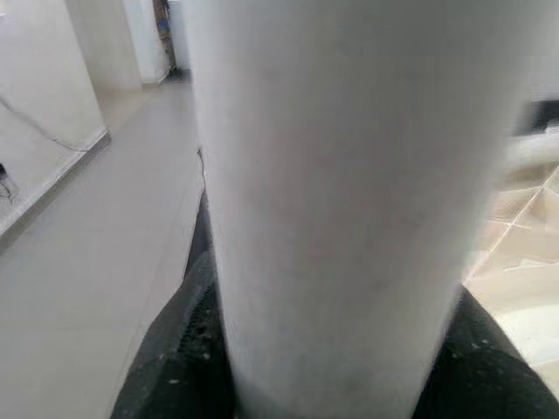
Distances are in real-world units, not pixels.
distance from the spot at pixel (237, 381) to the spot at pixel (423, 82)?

Estimated: 5.5 cm.

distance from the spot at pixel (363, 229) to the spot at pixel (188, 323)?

Estimated: 3.4 cm.

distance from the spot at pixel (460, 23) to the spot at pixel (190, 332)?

Estimated: 5.9 cm.

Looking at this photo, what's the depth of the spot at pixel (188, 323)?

Somewhere near 6.0 cm.

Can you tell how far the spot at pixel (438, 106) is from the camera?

4.4 cm.

